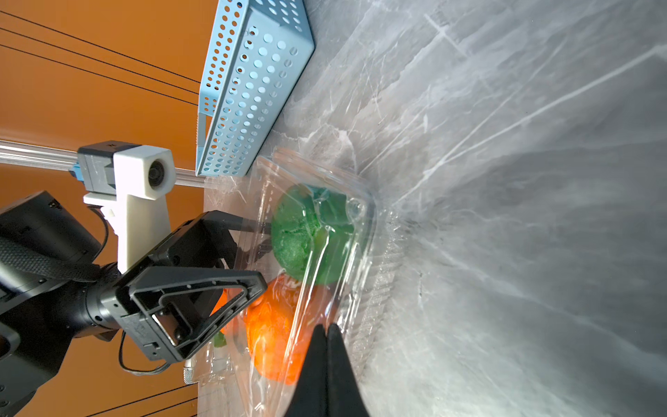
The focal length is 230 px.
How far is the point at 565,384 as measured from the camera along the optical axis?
9.0 cm

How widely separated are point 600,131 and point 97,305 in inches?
13.12

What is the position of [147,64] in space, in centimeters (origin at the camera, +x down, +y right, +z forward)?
(-28.7, -39.7, 51.4)

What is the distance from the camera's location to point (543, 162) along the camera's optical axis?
0.101 m

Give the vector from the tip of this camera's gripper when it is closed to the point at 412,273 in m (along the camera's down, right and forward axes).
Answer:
(-0.010, 0.053, 0.052)

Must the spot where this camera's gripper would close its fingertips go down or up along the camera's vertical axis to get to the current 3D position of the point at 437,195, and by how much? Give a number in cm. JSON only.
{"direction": "up", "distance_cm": 5.6}

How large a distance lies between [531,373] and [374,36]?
22.4 centimetres

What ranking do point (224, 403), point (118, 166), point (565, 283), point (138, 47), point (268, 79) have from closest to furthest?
point (565, 283), point (118, 166), point (268, 79), point (224, 403), point (138, 47)

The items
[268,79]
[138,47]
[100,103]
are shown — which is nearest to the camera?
[268,79]

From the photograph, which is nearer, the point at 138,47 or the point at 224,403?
the point at 224,403

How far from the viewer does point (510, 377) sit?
0.340 feet

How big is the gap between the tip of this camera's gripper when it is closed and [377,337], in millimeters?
87

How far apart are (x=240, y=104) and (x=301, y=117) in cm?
8.6

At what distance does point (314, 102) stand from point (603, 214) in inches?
9.55

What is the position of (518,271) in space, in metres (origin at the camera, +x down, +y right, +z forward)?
(0.028, 0.086, 0.105)

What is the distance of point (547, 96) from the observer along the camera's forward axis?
0.335 ft

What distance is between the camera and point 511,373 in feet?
0.341

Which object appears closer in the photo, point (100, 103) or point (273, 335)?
point (273, 335)

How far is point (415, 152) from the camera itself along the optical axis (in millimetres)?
153

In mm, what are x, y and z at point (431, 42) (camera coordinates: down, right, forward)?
(-97, 67, 150)

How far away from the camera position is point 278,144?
33.4 cm

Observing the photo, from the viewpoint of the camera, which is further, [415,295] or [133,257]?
[133,257]

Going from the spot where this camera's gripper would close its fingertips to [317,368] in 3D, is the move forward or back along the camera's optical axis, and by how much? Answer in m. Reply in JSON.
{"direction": "back", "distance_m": 0.025}

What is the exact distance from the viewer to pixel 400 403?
147mm

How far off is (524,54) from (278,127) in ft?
0.934

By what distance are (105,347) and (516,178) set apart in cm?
88.0

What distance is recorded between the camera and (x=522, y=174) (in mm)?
107
